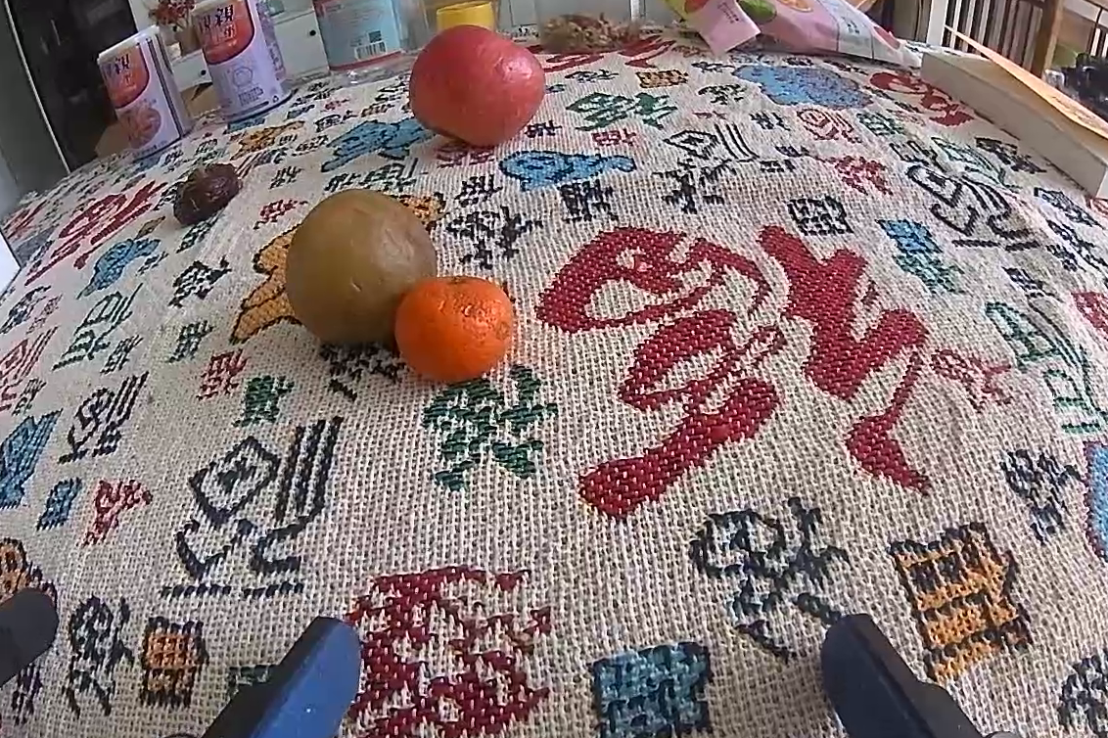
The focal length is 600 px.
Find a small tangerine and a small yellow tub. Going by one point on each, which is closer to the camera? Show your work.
Small tangerine: pixel (452, 326), depth ≈ 15.1 cm
Small yellow tub: pixel (466, 16), depth ≈ 37.0 cm
Comparison: 15.1 < 37.0
Closer: small tangerine
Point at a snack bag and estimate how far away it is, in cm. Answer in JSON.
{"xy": [784, 8], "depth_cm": 34.0}
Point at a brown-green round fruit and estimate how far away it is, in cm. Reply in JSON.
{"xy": [360, 265], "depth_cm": 15.4}
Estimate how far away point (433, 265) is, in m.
0.17
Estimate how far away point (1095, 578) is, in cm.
11.0
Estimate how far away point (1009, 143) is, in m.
0.28
